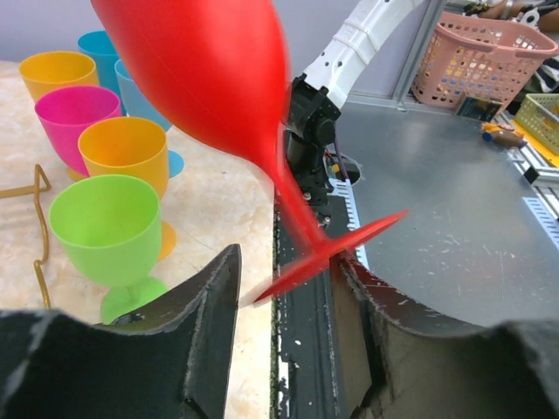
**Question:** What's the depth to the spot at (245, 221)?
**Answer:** Roughly 50.7 cm from the viewpoint.

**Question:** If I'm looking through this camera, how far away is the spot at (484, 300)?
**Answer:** About 46.3 cm from the camera.

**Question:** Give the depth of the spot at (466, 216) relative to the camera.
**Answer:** Around 57.9 cm.

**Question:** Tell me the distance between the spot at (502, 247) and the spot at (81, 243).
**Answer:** They're about 58.3 cm apart.

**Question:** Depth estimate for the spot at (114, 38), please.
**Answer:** It's about 14.6 cm away.

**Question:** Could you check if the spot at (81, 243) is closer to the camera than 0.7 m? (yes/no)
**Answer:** yes

